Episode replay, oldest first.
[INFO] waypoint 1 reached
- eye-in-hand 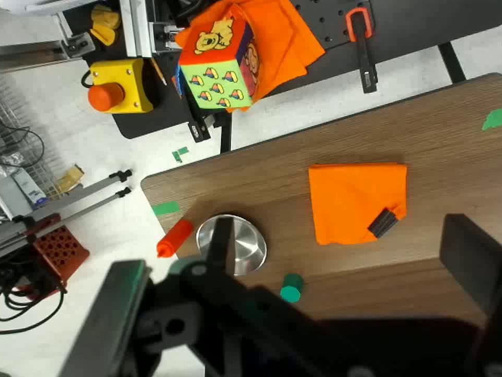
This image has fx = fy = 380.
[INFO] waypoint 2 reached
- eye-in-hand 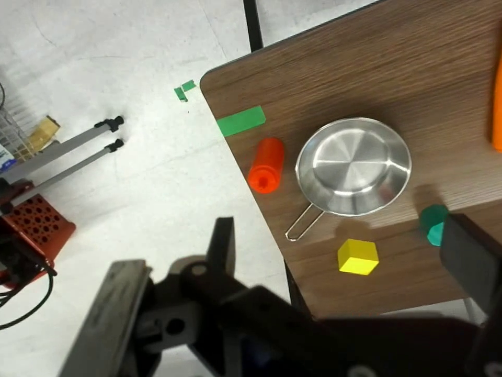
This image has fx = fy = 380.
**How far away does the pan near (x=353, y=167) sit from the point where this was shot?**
The scene depth at the pan near (x=353, y=167) is 0.484 metres.

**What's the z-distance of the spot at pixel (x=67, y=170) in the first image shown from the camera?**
From the lens, the spot at pixel (x=67, y=170) in the first image shown is about 1.708 metres away.

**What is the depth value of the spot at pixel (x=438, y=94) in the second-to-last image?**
In camera coordinates, the spot at pixel (x=438, y=94) in the second-to-last image has a depth of 0.536 metres.

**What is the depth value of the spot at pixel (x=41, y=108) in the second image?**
The spot at pixel (x=41, y=108) in the second image sits 1.327 metres from the camera.

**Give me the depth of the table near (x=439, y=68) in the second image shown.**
The depth of the table near (x=439, y=68) in the second image shown is 0.409 metres.

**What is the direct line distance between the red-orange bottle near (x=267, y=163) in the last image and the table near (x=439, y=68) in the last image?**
The table near (x=439, y=68) in the last image lies at a distance from the red-orange bottle near (x=267, y=163) in the last image of about 0.215 metres.

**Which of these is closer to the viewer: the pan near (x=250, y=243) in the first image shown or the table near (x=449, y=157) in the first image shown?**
Of the table near (x=449, y=157) in the first image shown and the pan near (x=250, y=243) in the first image shown, the one nearer the lens is the table.

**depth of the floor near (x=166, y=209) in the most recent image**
The range from the camera to the floor near (x=166, y=209) in the most recent image is 1.469 metres.

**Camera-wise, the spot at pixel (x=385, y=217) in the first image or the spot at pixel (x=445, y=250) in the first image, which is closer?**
The spot at pixel (x=385, y=217) in the first image and the spot at pixel (x=445, y=250) in the first image differ in depth, and the closer of them is the spot at pixel (x=445, y=250) in the first image.

